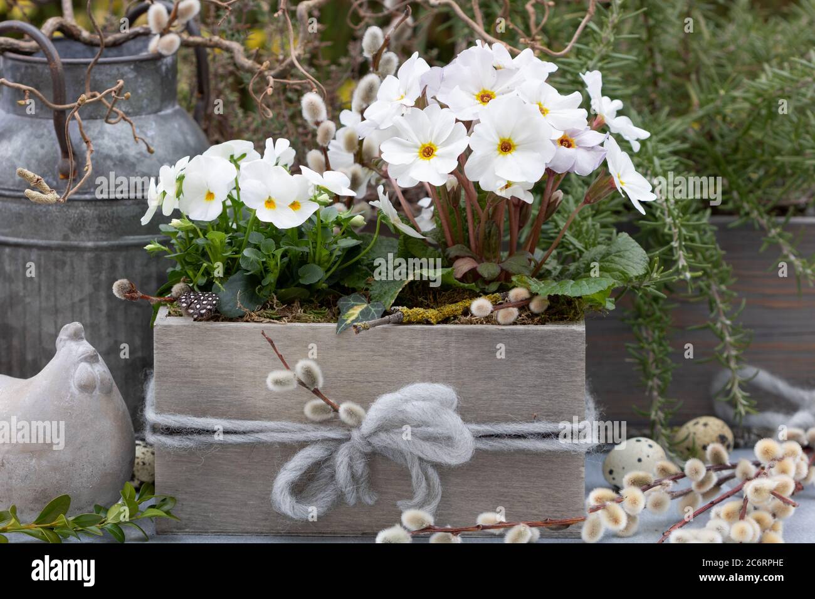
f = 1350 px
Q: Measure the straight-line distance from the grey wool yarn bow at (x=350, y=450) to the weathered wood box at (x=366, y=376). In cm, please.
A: 3.6
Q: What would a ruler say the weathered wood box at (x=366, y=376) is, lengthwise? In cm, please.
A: 20.3
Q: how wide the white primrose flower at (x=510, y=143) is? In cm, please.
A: 4.4
